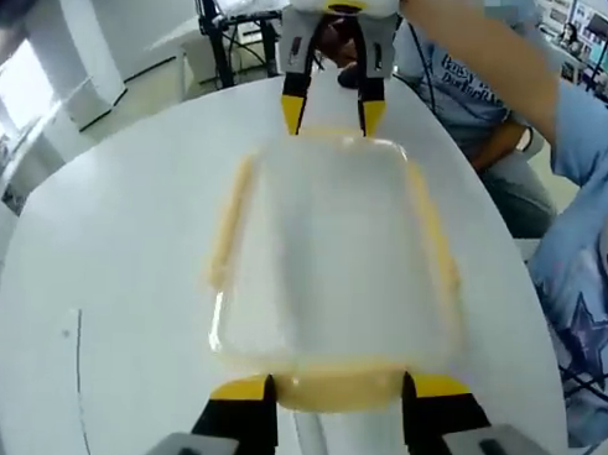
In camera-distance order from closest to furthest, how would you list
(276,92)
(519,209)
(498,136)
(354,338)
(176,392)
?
1. (354,338)
2. (176,392)
3. (276,92)
4. (519,209)
5. (498,136)

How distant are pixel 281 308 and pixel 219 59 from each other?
73.1cm

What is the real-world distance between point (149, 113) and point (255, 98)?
106.03 inches

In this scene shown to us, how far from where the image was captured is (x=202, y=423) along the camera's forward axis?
63mm

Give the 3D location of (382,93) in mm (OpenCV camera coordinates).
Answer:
(65, -121, 202)

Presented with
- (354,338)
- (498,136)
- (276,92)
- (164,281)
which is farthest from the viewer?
(498,136)

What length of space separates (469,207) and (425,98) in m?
0.561

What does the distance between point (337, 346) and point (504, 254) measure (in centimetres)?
20.4

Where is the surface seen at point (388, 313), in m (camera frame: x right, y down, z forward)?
(0.060, 0.062, 0.175)

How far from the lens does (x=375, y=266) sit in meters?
0.194

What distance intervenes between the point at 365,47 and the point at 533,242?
512 millimetres

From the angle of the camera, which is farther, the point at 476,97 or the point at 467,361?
the point at 476,97

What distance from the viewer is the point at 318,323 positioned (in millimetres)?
174

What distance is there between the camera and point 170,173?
35.1cm

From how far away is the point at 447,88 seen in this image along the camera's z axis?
0.570m

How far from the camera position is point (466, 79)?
50.6 centimetres

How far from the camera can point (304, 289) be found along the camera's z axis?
191 mm

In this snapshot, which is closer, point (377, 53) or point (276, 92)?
point (377, 53)

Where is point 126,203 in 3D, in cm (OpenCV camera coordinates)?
(-27.7, -4.4, 33.7)

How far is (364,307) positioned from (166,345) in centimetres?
19.5

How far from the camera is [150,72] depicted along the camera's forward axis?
3450 millimetres

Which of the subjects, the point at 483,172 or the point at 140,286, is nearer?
the point at 140,286

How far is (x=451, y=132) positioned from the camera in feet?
2.126
